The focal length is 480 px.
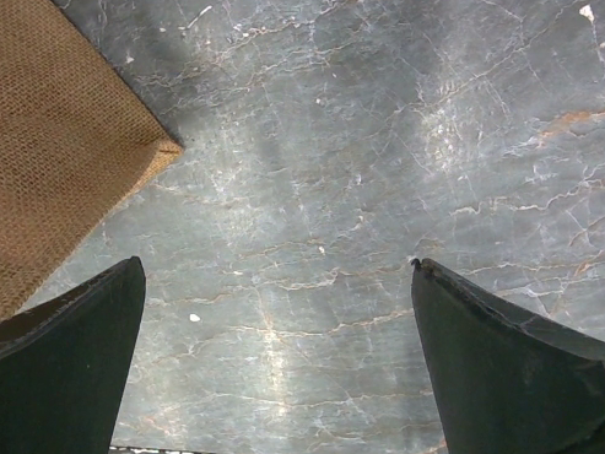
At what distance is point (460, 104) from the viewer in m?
0.24

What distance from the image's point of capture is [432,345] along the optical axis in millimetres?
132

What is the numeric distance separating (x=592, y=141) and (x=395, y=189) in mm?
99

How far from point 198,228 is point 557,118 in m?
0.21

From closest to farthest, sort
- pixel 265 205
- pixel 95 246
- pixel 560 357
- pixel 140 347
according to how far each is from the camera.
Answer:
1. pixel 560 357
2. pixel 265 205
3. pixel 95 246
4. pixel 140 347

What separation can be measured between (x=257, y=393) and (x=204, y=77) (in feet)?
0.78

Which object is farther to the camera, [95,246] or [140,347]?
[140,347]

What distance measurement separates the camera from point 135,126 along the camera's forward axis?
0.26m

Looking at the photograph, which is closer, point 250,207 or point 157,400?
point 250,207

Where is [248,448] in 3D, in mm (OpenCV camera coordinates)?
(-46, 186, 402)

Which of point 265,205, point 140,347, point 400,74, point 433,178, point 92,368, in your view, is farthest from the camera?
point 140,347

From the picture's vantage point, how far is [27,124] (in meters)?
0.21

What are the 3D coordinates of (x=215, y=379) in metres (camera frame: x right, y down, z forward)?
(-0.067, 0.118, 0.368)

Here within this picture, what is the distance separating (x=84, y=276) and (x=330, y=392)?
198 mm

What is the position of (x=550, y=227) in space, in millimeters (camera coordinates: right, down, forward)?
(136, 0, 268)

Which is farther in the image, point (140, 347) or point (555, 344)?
point (140, 347)

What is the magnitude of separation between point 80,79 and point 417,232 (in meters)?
0.20

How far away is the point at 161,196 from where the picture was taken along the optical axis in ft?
0.97

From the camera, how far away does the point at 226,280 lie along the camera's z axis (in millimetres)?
319

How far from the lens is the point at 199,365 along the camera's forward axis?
0.36 meters

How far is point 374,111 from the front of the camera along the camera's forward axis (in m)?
0.25

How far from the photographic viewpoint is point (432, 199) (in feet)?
0.89

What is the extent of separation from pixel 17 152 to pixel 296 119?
0.445 ft
